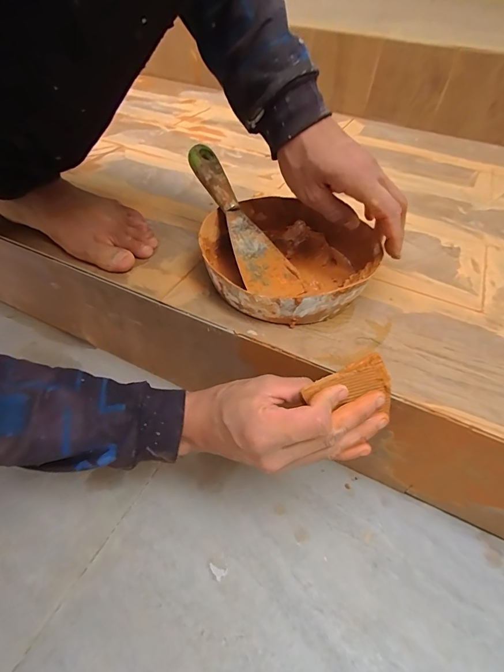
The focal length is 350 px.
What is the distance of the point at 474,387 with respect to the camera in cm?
30.5

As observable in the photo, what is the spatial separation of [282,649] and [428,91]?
969 mm

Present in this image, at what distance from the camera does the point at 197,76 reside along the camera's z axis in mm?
930

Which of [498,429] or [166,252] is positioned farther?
[166,252]

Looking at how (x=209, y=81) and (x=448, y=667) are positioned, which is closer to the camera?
(x=448, y=667)

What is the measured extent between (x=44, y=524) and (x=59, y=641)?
0.323ft

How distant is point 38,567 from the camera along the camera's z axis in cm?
32.7

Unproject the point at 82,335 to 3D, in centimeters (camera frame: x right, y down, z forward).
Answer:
(-24.2, -0.1, 50.4)

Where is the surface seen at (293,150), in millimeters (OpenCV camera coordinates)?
(37, -165, 315)

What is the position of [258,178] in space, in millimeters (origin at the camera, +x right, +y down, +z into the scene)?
(11, -255, 573)

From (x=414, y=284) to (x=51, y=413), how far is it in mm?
382

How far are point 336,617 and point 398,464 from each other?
14.7 cm

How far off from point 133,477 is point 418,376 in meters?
0.31

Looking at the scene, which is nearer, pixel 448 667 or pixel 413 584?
pixel 448 667

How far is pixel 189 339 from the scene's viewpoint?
37.7 centimetres

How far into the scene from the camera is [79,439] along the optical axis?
0.27 m

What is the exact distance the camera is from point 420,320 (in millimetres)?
361

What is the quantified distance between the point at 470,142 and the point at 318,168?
2.228 feet

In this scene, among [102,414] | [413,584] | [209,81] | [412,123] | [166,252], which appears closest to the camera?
[102,414]

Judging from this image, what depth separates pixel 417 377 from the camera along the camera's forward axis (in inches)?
12.27

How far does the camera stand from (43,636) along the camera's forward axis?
295 mm

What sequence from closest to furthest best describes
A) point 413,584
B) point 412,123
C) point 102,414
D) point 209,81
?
point 102,414
point 413,584
point 412,123
point 209,81

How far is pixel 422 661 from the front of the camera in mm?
296
